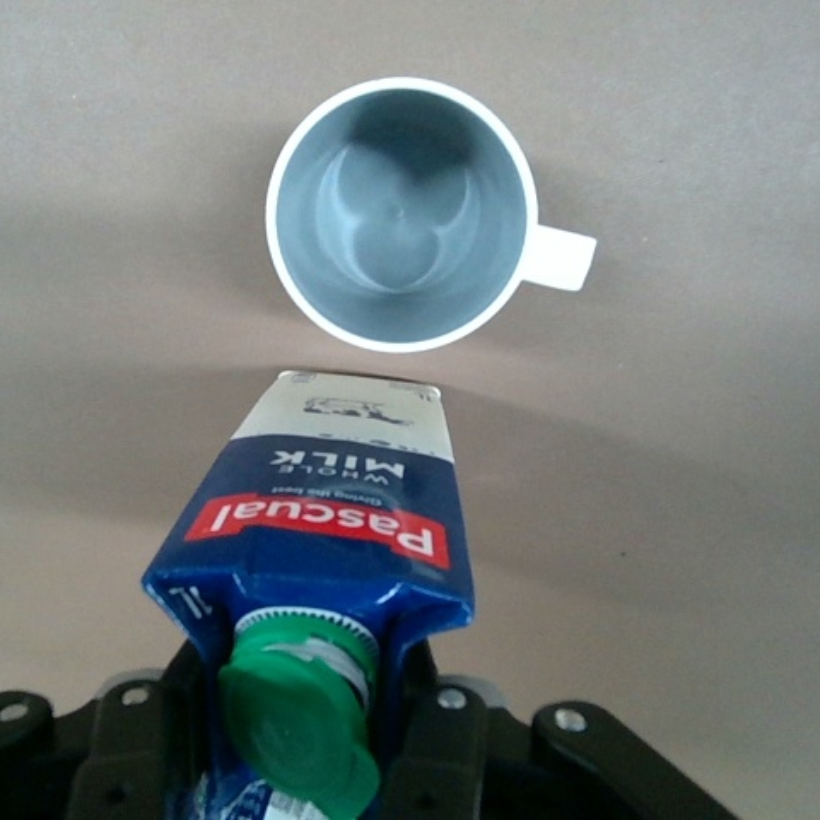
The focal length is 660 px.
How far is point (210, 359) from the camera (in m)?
0.32
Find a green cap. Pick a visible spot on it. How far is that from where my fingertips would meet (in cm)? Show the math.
Where the fingertips would meet: pixel (312, 667), depth: about 16.4 cm
Green cap: pixel (298, 679), depth: about 12.3 cm
Forward = object depth - fingertip depth = 12.3 - 16.4 = -4.1 cm
Right of the fingertips: about 0.0 cm
Down from the fingertips: about -1.3 cm
Total distance = sqrt(forward^2 + right^2 + down^2) = sqrt((-4.1)^2 + 0.0^2 + (-1.3)^2) = 4.3 cm
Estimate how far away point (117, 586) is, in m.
0.36
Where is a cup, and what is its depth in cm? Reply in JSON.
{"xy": [404, 229], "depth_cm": 28.9}
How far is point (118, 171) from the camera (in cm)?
29.1
